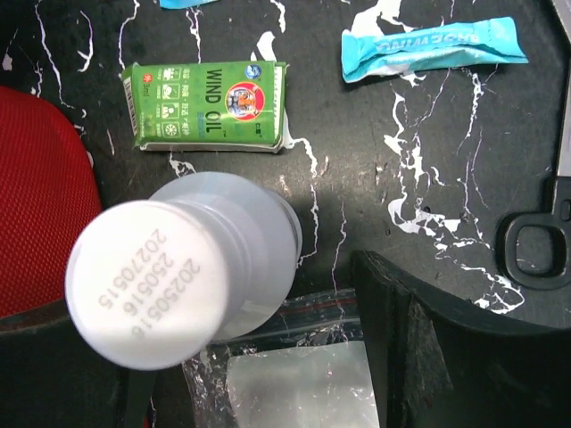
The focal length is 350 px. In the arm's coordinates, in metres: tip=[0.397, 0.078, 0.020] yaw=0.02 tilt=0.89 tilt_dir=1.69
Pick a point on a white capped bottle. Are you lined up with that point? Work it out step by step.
White capped bottle: at (169, 276)
Where the gripper would land if lowered straight down: (267, 256)
Offset right in the image ≈ -0.002 m
Offset up in the image ≈ 0.006 m (measured parallel to the ground, though from here the point appears below the landing spot)
Image right, in the arm's axes = (cos(yaw), sin(yaw)) = (cos(0.02), sin(0.02)) = (1.000, 0.020)
Image up, in the arm's axes = (-sin(yaw), cos(yaw)) = (-0.020, 1.000)
Move = offset right * image right + offset up * image up = -0.002 * (1.000, 0.020) + 0.006 * (-0.020, 1.000) = (-0.002, 0.006) m
Goal = tip + move = (0.397, 0.078) + (-0.002, 0.006) = (0.395, 0.084) m
Distance to move = sqrt((-0.002)^2 + 0.006^2) = 0.006 m
Lined up (within 0.02 m)? 0.006 < 0.02, so yes
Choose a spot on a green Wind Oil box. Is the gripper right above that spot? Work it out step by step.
Green Wind Oil box: at (207, 105)
Where the gripper would land if lowered straight down: (267, 256)
Offset right in the image ≈ -0.021 m
Offset up in the image ≈ 0.059 m
Image right, in the arm's axes = (cos(yaw), sin(yaw)) = (cos(0.02), sin(0.02)) = (1.000, 0.020)
Image up, in the arm's axes = (-sin(yaw), cos(yaw)) = (-0.020, 1.000)
Move = offset right * image right + offset up * image up = -0.021 * (1.000, 0.020) + 0.059 * (-0.020, 1.000) = (-0.022, 0.059) m
Goal = tip + move = (0.397, 0.078) + (-0.022, 0.059) = (0.375, 0.137) m
Distance to move = sqrt((-0.022)^2 + 0.059^2) = 0.063 m
Lined up (within 0.02 m)? 0.063 >= 0.02, so no
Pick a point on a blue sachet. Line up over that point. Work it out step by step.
Blue sachet: at (428, 46)
Where the gripper would land if lowered straight down: (267, 256)
Offset right in the image ≈ 0.067 m
Offset up in the image ≈ 0.086 m
Image right, in the arm's axes = (cos(yaw), sin(yaw)) = (cos(0.02), sin(0.02)) = (1.000, 0.020)
Image up, in the arm's axes = (-sin(yaw), cos(yaw)) = (-0.020, 1.000)
Move = offset right * image right + offset up * image up = 0.067 * (1.000, 0.020) + 0.086 * (-0.020, 1.000) = (0.065, 0.087) m
Goal = tip + move = (0.397, 0.078) + (0.065, 0.087) = (0.462, 0.165) m
Distance to move = sqrt(0.065^2 + 0.087^2) = 0.109 m
Lined up to begin with (within 0.02 m)? 0.109 >= 0.02, so no
